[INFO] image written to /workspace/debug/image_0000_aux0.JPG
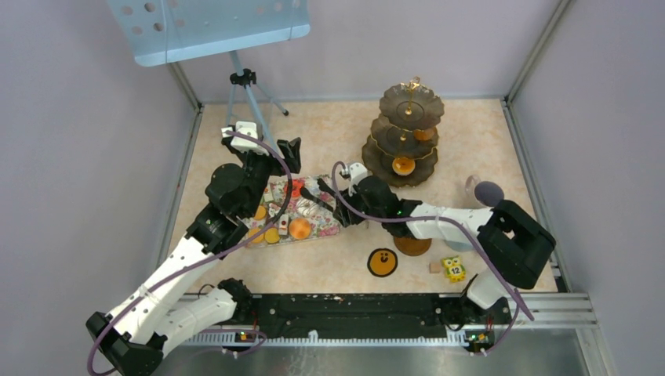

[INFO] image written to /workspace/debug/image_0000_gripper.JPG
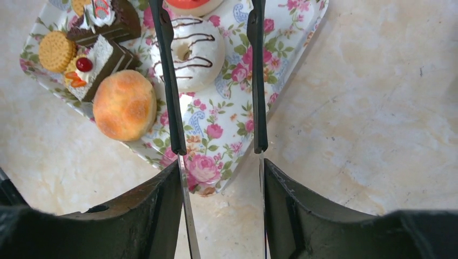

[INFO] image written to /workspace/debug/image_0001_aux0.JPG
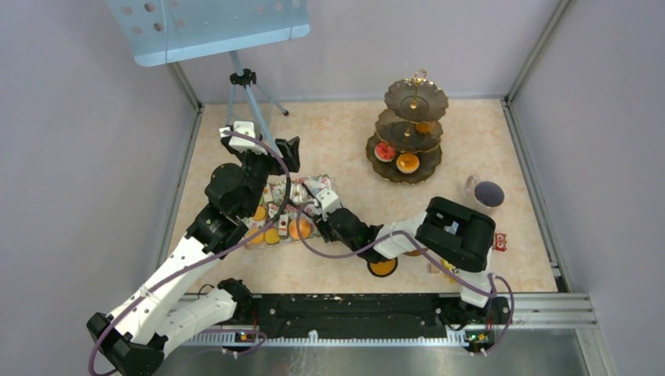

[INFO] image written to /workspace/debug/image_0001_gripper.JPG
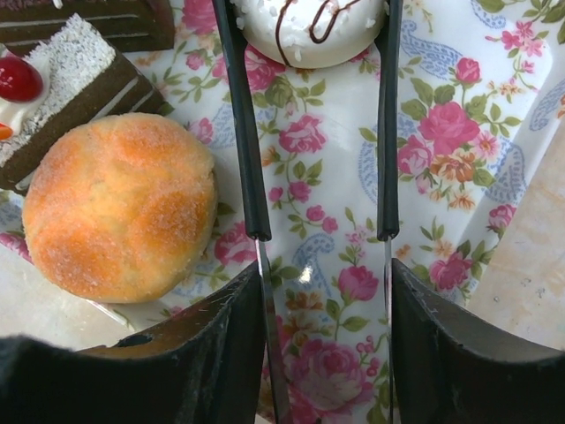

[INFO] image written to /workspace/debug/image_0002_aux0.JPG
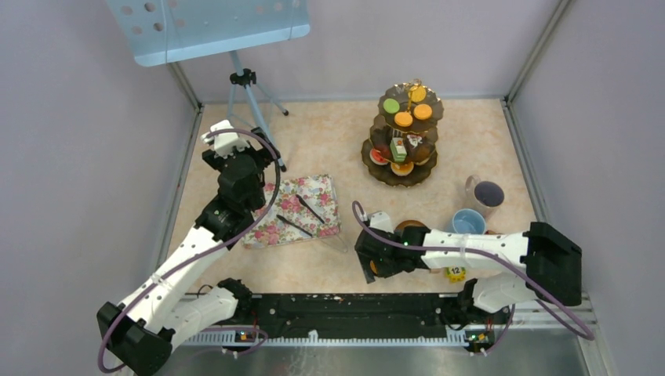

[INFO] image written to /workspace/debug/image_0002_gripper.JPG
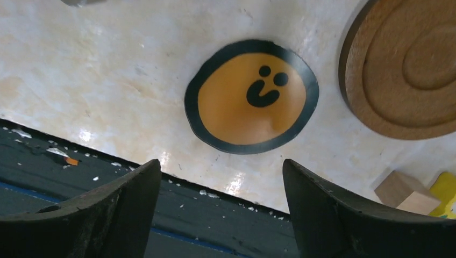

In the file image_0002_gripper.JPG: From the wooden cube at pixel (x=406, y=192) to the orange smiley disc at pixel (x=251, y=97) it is 135 millimetres.
